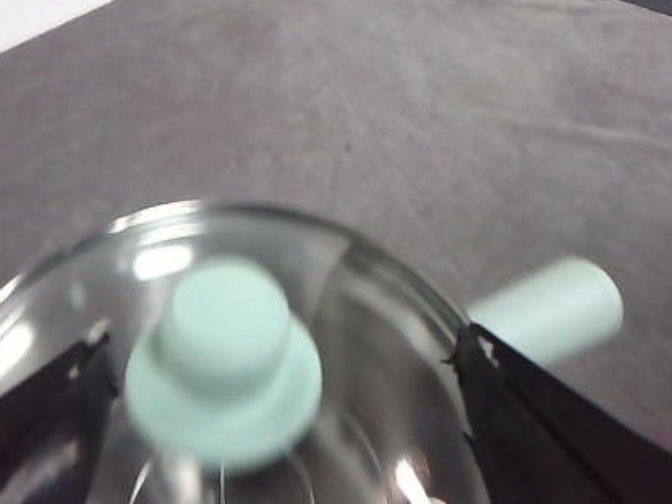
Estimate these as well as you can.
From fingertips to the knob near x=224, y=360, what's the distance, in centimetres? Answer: 5.1 cm
